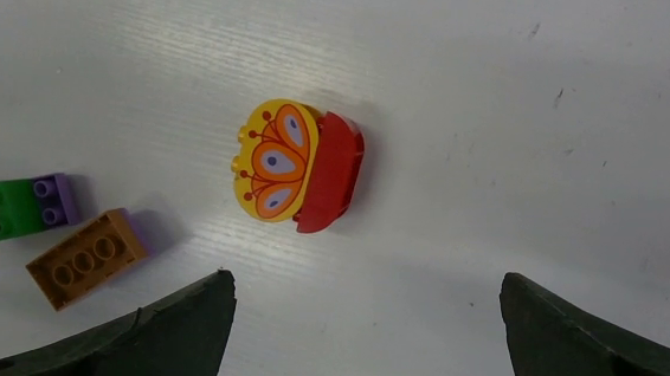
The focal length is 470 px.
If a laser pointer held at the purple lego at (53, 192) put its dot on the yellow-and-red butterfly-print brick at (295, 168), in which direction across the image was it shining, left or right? right
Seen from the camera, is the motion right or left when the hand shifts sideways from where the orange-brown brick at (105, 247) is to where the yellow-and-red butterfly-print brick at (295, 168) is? right
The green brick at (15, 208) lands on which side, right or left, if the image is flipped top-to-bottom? left
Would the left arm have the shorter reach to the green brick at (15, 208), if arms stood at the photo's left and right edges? yes
